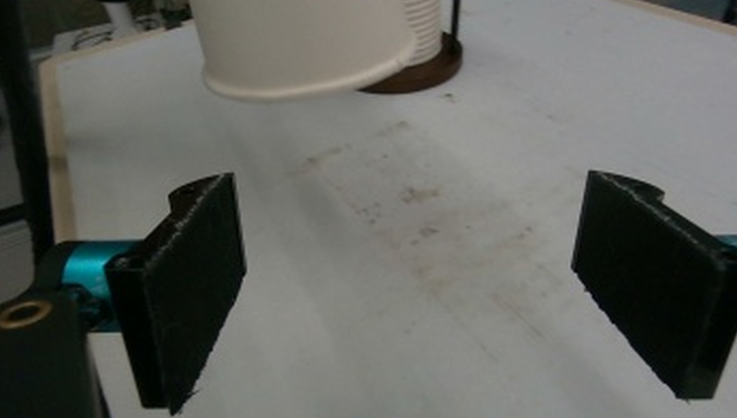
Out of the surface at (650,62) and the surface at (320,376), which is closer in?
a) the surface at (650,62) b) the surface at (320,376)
b)

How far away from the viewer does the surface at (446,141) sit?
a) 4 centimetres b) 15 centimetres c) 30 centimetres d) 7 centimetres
c)

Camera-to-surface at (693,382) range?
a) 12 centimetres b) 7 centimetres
b)

